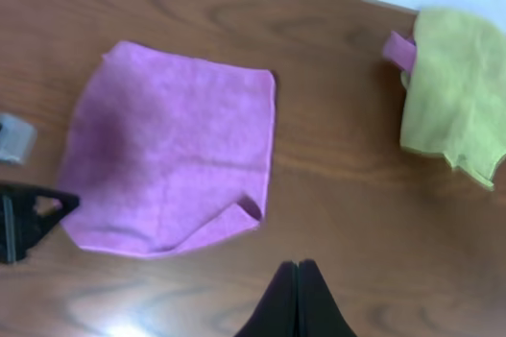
Q1. Let's figure out how wide the purple cloth at (167,162) is. No need to be exact.
A1. 29cm.

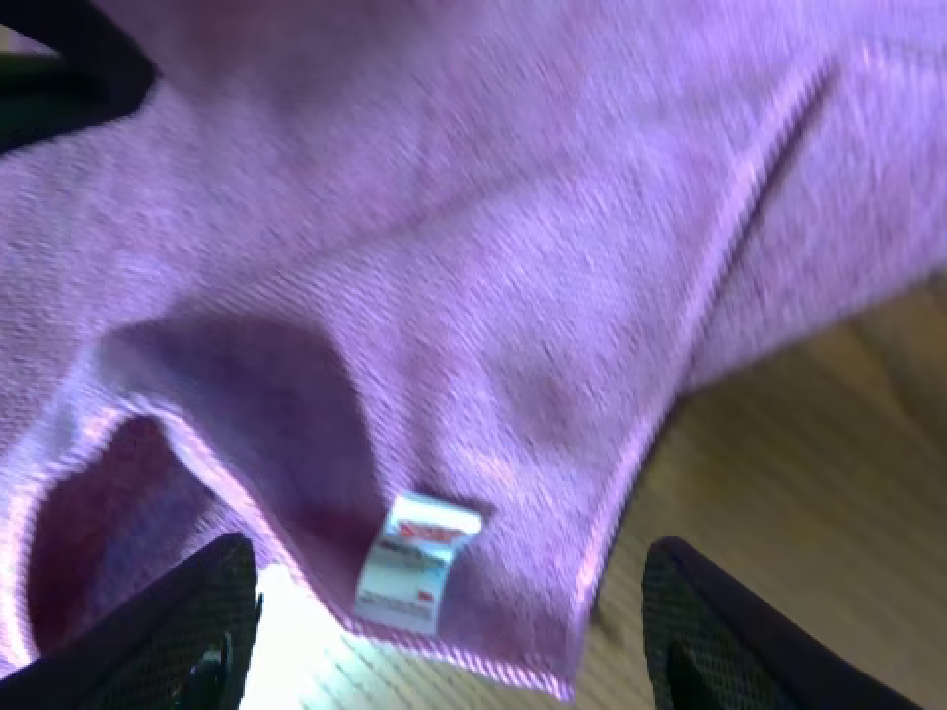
Q2. Let's figure out how wide the small white label is. No need to be exact.
A2. 2cm.

